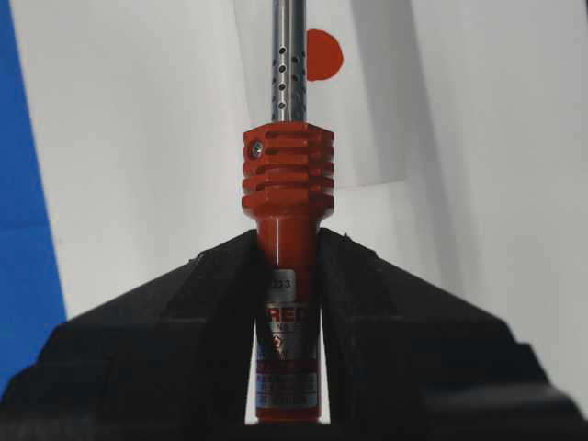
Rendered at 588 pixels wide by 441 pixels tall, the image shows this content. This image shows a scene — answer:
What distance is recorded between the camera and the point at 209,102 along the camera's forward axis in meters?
0.236

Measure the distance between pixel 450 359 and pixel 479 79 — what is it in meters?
0.190

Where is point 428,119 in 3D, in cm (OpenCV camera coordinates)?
(5.5, -4.4, 23.9)

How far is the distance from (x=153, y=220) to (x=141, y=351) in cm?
16.7

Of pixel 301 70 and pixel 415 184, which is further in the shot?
pixel 415 184

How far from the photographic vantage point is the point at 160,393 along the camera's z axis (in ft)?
0.225

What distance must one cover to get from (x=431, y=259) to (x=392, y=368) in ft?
0.568

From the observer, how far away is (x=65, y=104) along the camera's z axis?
23.5 centimetres

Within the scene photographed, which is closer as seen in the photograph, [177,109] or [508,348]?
[508,348]

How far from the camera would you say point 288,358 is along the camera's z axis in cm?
14.2

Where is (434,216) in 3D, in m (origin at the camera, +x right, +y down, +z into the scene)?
(0.058, -0.005, 0.240)

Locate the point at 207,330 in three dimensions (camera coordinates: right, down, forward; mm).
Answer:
(-11, 14, 82)

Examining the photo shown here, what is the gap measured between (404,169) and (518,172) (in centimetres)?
4.7

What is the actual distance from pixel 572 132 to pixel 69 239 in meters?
0.206

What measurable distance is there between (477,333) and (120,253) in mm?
185

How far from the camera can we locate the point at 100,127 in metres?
0.236

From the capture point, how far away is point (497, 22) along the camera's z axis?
238 mm

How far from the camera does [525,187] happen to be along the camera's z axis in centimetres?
24.0

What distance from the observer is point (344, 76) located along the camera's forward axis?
0.220m

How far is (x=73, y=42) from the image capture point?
0.768ft

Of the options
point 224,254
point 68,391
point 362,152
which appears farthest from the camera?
point 362,152

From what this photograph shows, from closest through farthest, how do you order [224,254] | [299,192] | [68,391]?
[68,391] → [224,254] → [299,192]

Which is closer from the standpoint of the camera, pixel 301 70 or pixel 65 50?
pixel 301 70
